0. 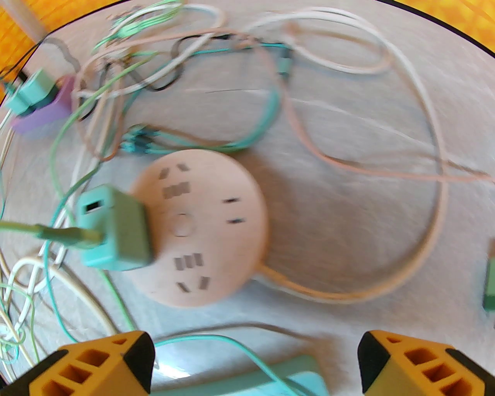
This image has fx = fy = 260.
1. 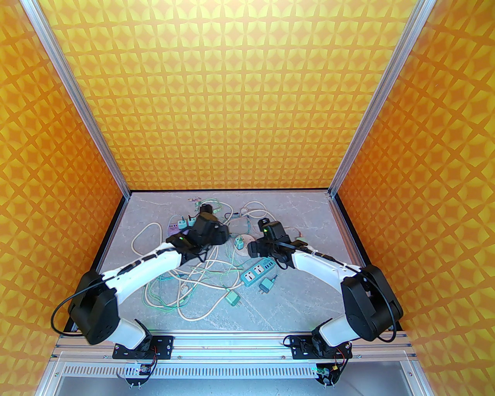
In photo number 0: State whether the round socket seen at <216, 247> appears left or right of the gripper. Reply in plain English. Compared with the jaws, the round socket seen at <216, 247> is off to the left.
